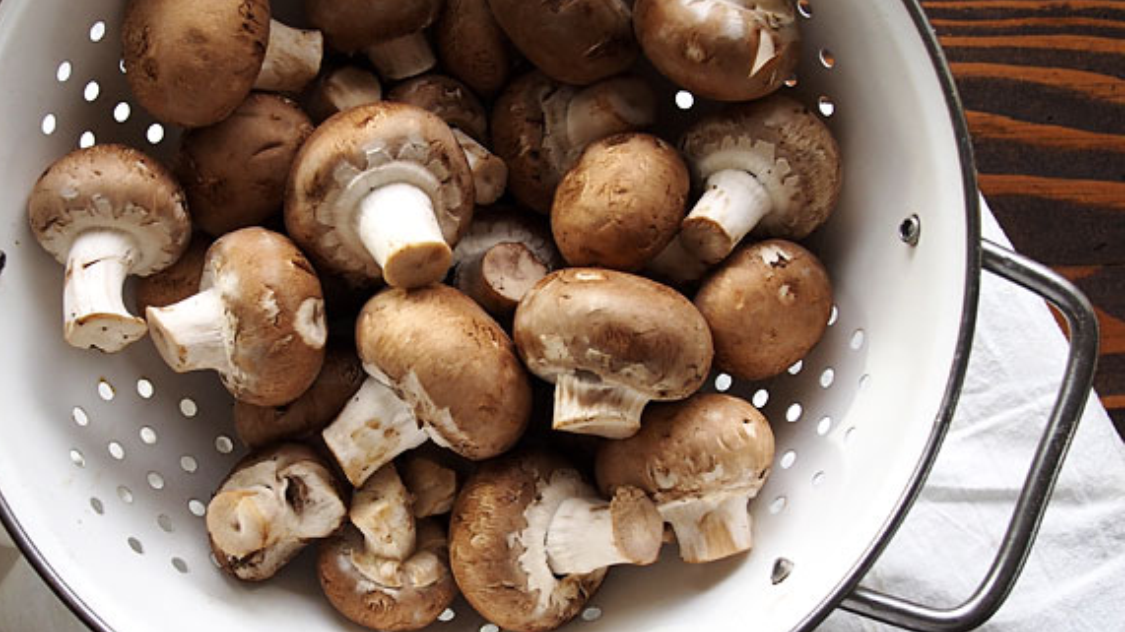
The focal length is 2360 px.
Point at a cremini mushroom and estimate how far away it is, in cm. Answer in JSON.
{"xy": [107, 235], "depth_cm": 57.7}
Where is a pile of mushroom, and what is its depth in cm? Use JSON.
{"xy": [465, 251], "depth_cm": 61.2}
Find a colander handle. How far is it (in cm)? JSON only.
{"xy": [1035, 473], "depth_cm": 54.7}
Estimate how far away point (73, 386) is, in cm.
59.4
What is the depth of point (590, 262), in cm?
57.7
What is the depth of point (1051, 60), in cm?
67.8
